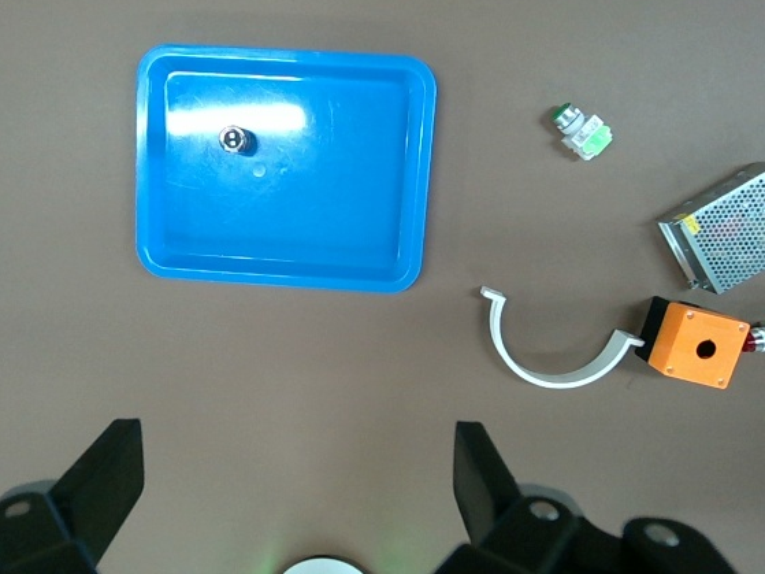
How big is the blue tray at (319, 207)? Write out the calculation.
Actual size: about 33.2 cm
Edges: (137, 159), (428, 175)
Size in the image = sqrt((428 - 137)^2 + (175 - 159)^2) = 291 px
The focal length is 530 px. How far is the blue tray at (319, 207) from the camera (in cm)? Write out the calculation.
Distance from the camera = focal length * actual size / size in the image = 530 * 33.2 / 291 = 60.5 cm
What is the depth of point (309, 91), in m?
0.61
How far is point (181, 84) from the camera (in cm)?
61.6
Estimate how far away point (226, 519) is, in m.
0.70
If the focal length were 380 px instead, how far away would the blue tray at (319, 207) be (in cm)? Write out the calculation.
Distance from the camera = focal length * actual size / size in the image = 380 * 33.2 / 291 = 43.4 cm
